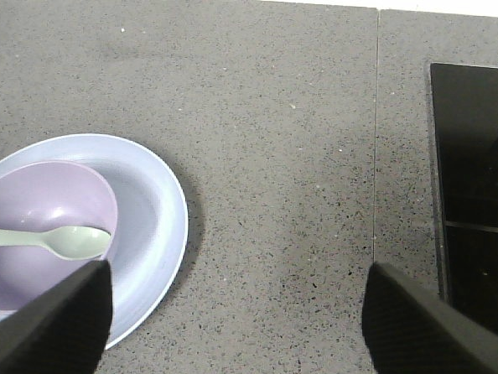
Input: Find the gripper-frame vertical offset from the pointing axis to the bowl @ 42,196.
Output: The TCP, moving up or down in gripper coordinates to center on the bowl @ 42,196, needs to go 7.8 cm down.
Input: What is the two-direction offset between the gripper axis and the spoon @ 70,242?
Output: The gripper should go 15.0 cm to the left and 10.4 cm down.
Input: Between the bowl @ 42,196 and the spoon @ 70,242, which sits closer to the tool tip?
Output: The nearer one: the spoon.
